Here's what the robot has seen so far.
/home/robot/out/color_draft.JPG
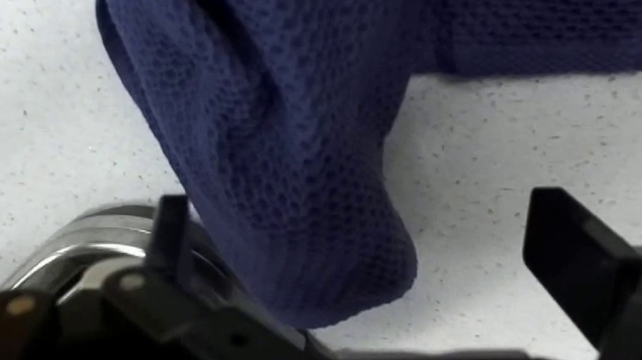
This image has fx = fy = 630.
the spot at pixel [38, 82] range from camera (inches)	11
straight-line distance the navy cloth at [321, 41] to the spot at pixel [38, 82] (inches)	7
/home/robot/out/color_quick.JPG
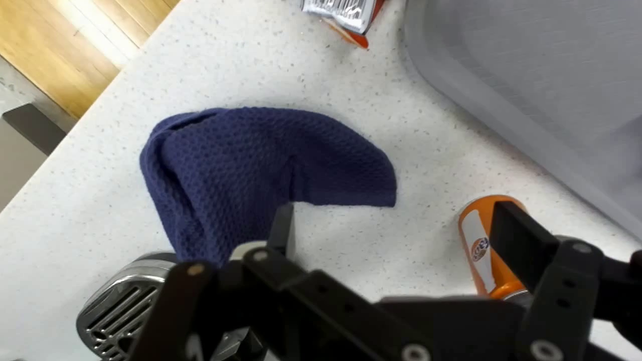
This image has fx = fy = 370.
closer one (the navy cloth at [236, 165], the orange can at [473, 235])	navy cloth
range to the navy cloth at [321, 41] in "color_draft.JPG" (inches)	7
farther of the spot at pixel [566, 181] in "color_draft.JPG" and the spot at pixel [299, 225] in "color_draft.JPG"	spot at pixel [566, 181] in "color_draft.JPG"
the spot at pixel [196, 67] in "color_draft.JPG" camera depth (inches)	8
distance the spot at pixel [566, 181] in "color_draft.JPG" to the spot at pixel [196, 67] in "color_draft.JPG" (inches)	7
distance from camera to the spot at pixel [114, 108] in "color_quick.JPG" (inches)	12
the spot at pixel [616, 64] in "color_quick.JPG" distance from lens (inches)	10
